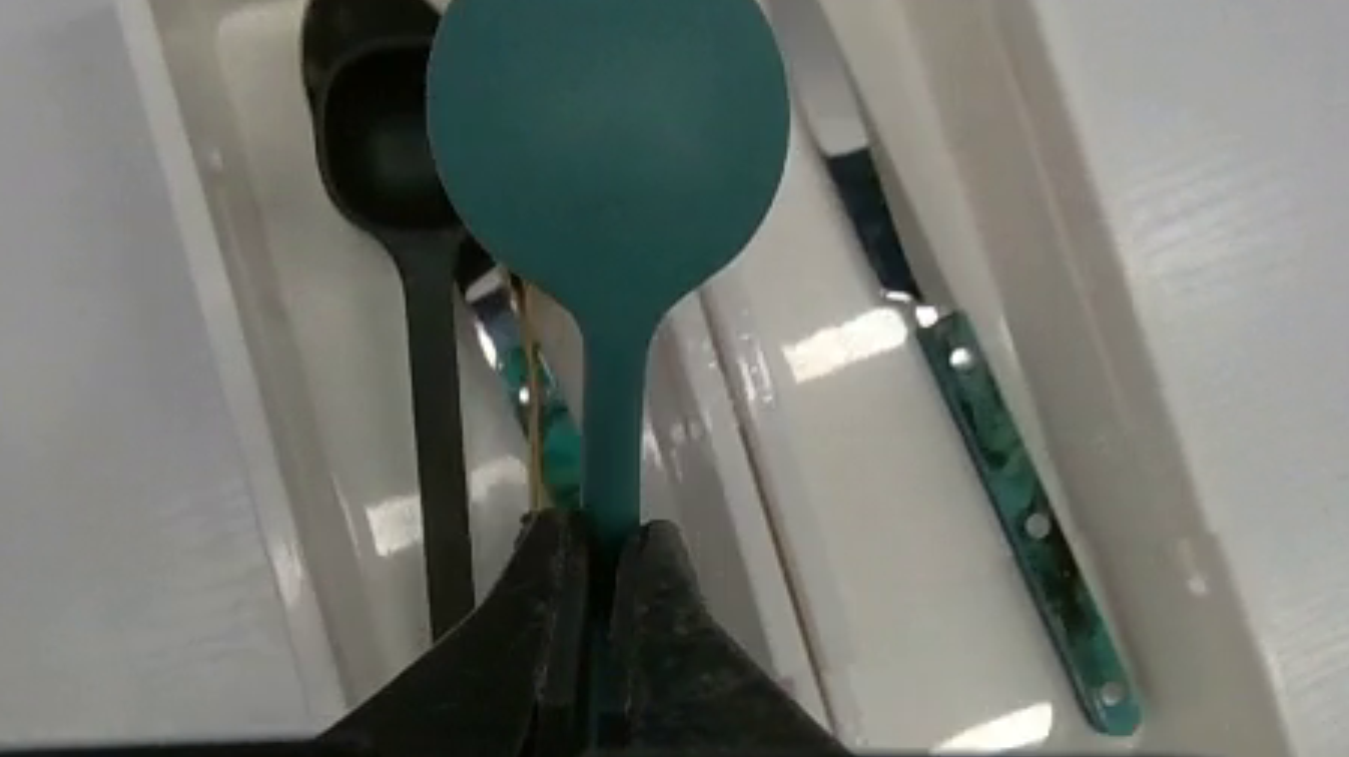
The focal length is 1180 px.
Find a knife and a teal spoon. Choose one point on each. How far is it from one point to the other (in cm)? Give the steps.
Knife: pixel (821, 79), depth ≈ 30.7 cm
Teal spoon: pixel (608, 115), depth ≈ 12.0 cm
Gap across the image ≈ 7.3 cm
Depth gap = 30.7 - 12.0 = 18.7 cm
Straight-line distance = √(gap across the image² + depth gap²) = √(7.3² + 18.7²) = 20.1 cm
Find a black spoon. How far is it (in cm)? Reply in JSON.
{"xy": [368, 28], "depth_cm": 26.7}
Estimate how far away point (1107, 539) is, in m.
0.291
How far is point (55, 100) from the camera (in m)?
0.291
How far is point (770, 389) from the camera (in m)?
0.241
